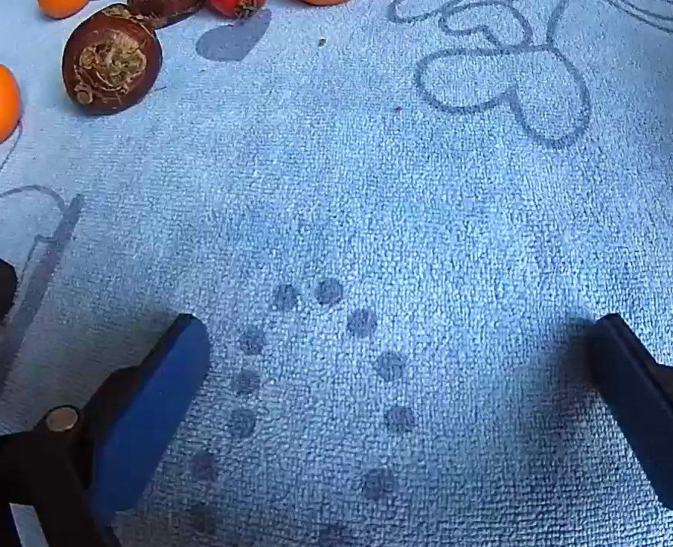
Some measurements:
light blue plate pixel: not visible
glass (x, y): no glass in view
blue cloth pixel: 398,186
